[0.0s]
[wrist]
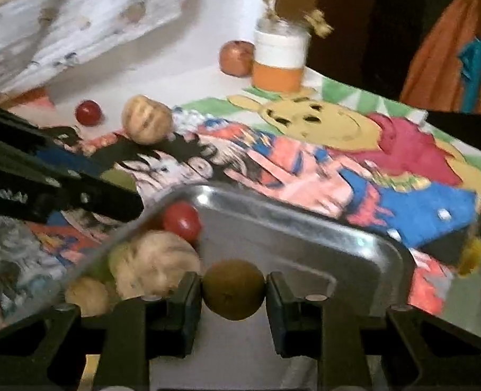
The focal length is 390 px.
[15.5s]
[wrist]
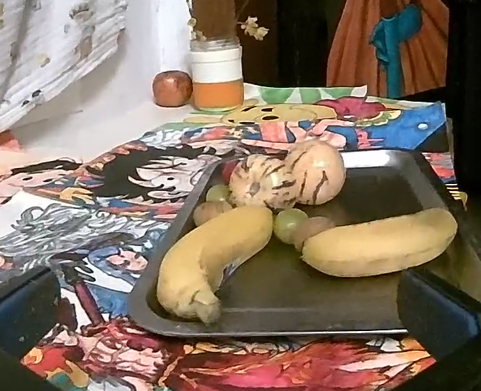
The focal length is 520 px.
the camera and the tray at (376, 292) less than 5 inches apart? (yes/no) No
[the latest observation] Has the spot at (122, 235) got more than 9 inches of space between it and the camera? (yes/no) Yes
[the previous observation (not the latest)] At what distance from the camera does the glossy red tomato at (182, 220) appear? 11.1 inches
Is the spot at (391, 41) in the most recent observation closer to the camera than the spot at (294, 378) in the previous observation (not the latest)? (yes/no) No
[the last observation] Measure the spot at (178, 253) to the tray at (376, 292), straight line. 4.4 inches
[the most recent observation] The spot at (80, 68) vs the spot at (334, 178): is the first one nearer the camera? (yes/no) No
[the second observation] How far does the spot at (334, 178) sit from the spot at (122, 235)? 6.6 inches
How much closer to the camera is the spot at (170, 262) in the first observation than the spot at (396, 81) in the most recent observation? 43.2 inches
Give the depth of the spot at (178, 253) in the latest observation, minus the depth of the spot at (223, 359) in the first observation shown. 2.8 inches
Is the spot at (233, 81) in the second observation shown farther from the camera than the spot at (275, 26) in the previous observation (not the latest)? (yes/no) Yes
